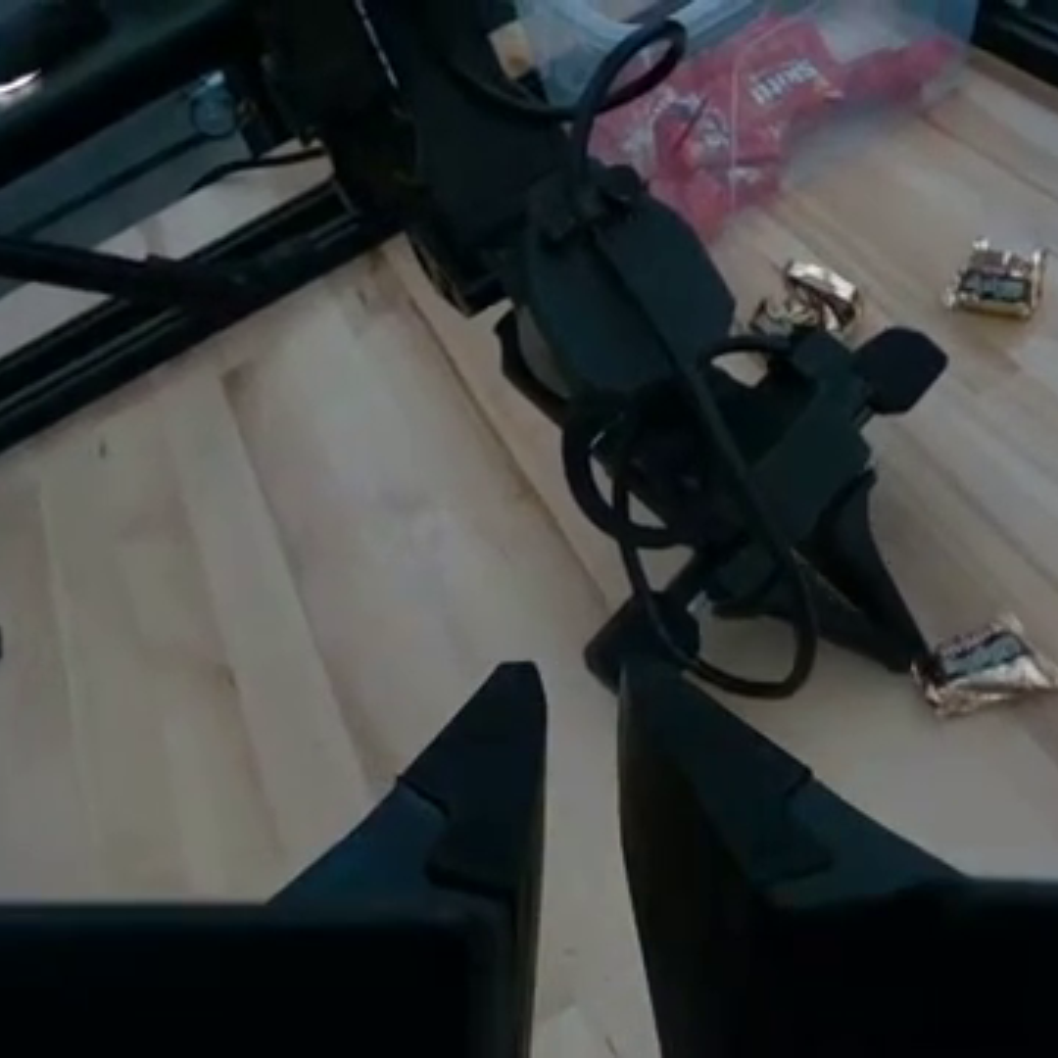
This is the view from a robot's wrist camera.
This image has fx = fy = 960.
**How long does the gold wrapper at column 983, row 671 measure from end to end? Answer in a sentence.**
The longest side of the gold wrapper at column 983, row 671 is approximately 0.047 m.

**Tell me the width of the gold wrapper at column 983, row 671 in the real world. Answer in a sentence.**
For the gold wrapper at column 983, row 671, the width is 0.028 m.

**the depth at the gold wrapper at column 983, row 671? Answer in a sentence.**
From where the picture was taken, the gold wrapper at column 983, row 671 is about 0.374 m away.

